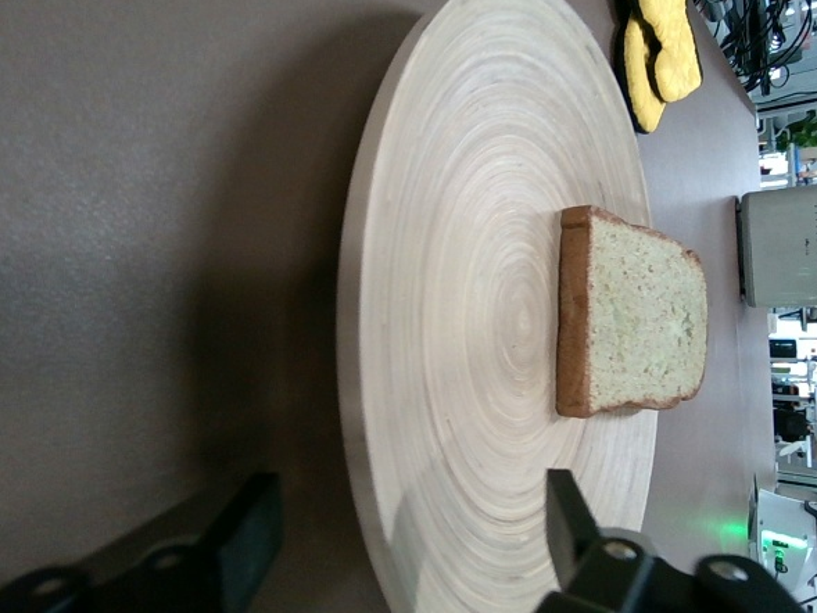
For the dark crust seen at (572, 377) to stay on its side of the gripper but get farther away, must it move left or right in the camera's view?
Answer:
right
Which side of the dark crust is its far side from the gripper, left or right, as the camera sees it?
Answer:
right
